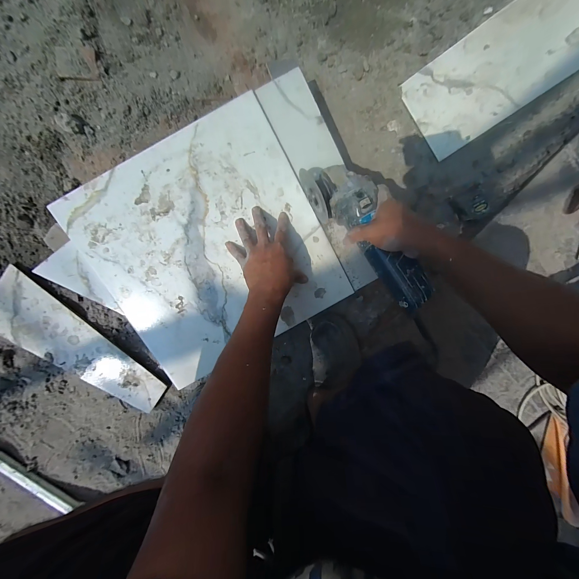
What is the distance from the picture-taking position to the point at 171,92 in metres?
0.516

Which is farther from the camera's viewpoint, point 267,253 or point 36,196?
point 36,196

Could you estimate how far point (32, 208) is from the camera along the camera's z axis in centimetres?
53.4

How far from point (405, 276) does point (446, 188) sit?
1.110 feet

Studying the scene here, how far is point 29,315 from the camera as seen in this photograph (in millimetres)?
548

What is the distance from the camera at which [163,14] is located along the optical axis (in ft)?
1.653

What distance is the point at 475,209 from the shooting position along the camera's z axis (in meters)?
0.576

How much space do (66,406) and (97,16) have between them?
0.819 meters

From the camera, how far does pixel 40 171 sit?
1.743 ft

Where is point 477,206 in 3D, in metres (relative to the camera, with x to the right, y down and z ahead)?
(0.416, -0.183, 0.574)

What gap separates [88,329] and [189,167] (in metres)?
0.404

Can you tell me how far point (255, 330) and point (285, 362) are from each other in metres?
0.313

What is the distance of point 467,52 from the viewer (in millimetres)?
488

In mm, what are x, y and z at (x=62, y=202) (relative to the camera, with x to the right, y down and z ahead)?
(-386, -148, 443)

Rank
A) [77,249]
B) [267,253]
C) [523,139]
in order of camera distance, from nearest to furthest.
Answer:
[267,253], [77,249], [523,139]

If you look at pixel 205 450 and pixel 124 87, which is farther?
pixel 124 87

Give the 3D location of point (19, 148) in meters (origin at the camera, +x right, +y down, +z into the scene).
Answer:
(-0.540, -0.282, 0.520)

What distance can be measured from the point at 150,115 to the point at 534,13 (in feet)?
2.388

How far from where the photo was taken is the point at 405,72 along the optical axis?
0.519 m

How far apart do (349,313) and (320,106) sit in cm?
44.1

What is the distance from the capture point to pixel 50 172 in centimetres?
53.3

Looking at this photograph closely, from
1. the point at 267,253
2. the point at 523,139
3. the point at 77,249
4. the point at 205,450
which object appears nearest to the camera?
the point at 205,450

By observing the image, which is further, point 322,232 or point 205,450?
point 322,232
